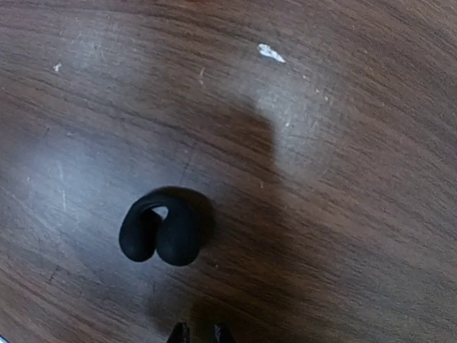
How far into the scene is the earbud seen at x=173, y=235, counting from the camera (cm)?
8.4 centimeters
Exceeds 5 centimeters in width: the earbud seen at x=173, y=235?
No
